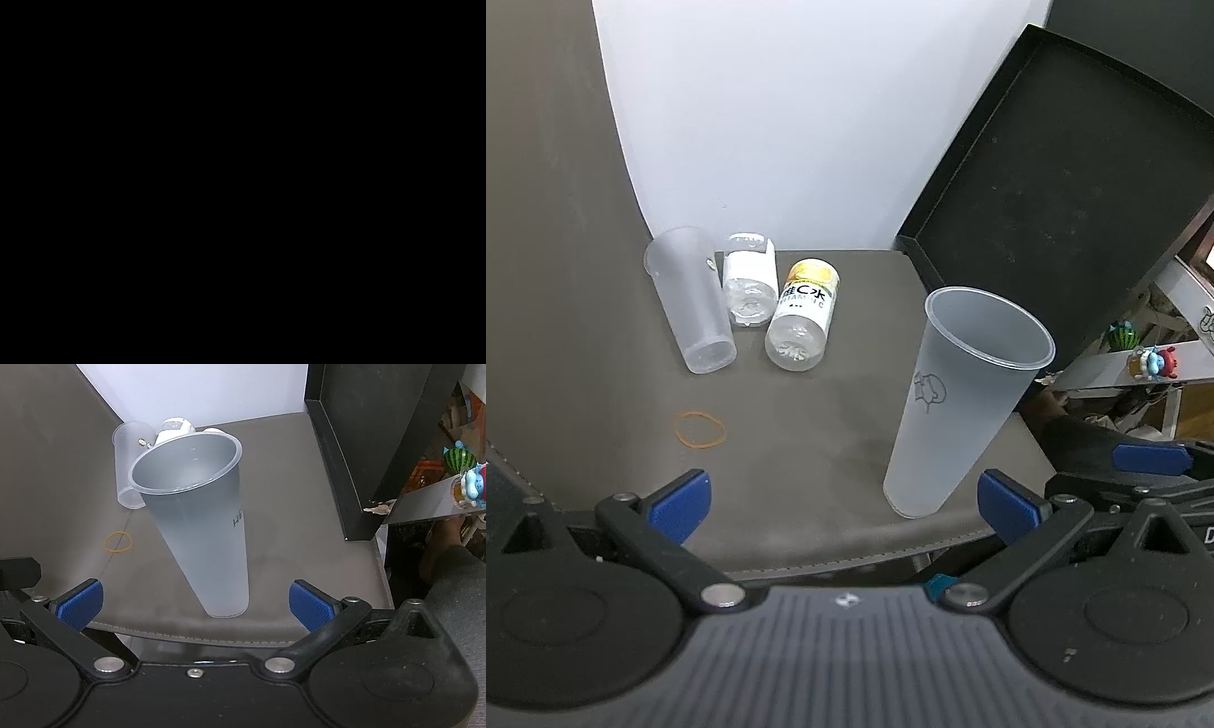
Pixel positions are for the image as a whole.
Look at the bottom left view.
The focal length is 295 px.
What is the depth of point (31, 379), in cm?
38.5
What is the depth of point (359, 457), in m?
0.36
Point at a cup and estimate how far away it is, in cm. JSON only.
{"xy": [198, 523], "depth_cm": 19.6}
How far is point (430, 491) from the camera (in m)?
0.24
